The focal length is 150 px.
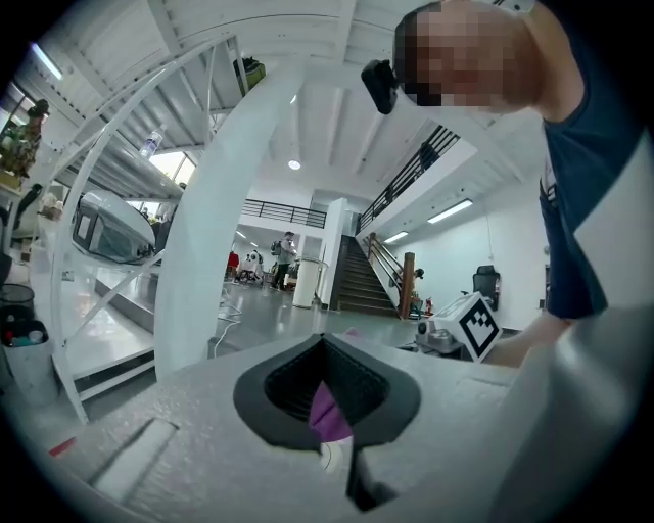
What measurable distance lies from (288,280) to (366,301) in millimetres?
1572

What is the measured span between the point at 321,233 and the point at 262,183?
3616 millimetres

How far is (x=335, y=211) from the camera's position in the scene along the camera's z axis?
129.06 inches

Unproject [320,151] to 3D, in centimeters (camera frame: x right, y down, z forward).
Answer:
(-20.1, -446.3, 563.4)

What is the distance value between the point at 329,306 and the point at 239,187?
2188 millimetres

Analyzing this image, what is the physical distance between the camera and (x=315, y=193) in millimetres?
6649

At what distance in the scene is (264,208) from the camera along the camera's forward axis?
6304mm

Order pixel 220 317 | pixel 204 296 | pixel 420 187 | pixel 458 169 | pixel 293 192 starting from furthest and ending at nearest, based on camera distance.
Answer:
pixel 293 192
pixel 420 187
pixel 458 169
pixel 220 317
pixel 204 296

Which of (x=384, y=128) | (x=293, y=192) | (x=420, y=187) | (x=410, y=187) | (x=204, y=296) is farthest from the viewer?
(x=293, y=192)

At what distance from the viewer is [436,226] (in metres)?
3.586

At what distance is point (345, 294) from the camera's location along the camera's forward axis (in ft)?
9.657

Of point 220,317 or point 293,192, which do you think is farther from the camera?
point 293,192

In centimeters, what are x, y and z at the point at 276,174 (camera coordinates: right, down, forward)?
(-224.8, -393.6, 642.5)

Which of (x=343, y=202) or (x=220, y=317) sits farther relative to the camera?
(x=343, y=202)

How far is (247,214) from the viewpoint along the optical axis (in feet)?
20.356

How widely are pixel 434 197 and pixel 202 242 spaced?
3.703 m

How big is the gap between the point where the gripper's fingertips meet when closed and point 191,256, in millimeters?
695

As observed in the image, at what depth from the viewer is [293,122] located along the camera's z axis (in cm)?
432.1

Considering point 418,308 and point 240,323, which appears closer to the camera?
point 240,323

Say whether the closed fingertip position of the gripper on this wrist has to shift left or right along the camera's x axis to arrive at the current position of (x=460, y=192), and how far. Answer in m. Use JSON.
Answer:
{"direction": "right", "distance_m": 2.704}

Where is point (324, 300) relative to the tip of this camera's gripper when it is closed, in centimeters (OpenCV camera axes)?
(-2.2, 64.9, 243.8)

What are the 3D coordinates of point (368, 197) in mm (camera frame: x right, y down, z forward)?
(1973, -2828, 6650)

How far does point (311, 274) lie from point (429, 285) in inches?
126.74

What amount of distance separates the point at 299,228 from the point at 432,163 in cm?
515.0

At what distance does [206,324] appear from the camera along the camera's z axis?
0.625 meters

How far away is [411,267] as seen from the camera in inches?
108.05

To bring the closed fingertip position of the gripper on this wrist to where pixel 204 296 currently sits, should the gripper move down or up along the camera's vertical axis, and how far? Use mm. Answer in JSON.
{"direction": "down", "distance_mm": 123}
